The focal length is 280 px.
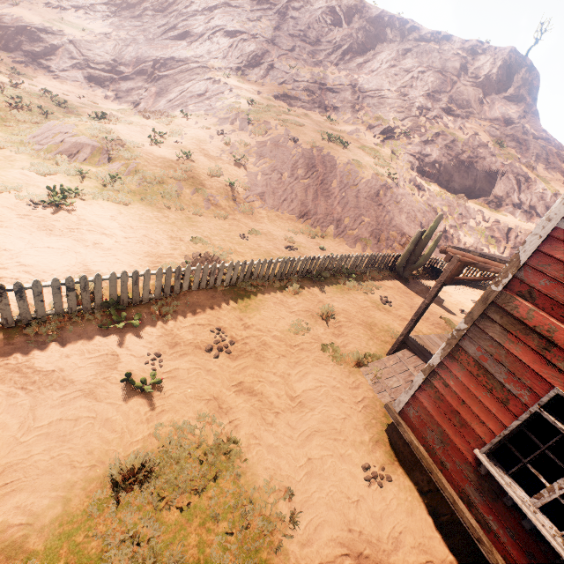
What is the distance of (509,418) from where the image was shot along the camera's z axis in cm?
386

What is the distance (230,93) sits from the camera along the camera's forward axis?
80.2 ft

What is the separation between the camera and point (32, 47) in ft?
88.3

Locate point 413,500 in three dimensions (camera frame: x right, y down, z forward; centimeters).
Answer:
(228, 380, 489)

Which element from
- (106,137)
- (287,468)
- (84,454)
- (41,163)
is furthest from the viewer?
(106,137)

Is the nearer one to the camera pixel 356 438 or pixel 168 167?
pixel 356 438

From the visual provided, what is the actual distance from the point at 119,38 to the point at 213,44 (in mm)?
10780

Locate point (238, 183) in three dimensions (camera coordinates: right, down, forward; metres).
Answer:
(-2.35, -5.29, 15.18)

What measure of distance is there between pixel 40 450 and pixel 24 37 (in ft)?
132

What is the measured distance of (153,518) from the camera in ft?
12.3

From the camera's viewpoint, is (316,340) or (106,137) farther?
(106,137)

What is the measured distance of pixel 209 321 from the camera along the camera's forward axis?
7.31 meters

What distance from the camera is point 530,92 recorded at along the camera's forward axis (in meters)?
35.8

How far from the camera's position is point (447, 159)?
2442 cm

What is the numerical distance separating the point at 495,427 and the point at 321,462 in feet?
9.44

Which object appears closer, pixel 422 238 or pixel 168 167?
pixel 422 238

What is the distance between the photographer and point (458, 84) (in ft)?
110

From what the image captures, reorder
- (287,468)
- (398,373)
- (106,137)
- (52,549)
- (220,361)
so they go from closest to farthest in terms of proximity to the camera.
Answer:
(52,549) → (287,468) → (220,361) → (398,373) → (106,137)

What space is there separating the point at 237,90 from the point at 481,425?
95.5 feet

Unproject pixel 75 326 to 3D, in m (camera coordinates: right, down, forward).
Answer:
(-4.37, 0.94, 5.96)

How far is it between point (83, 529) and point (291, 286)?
7.03 meters

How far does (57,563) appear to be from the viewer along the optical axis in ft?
10.5

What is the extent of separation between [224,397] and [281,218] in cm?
1138
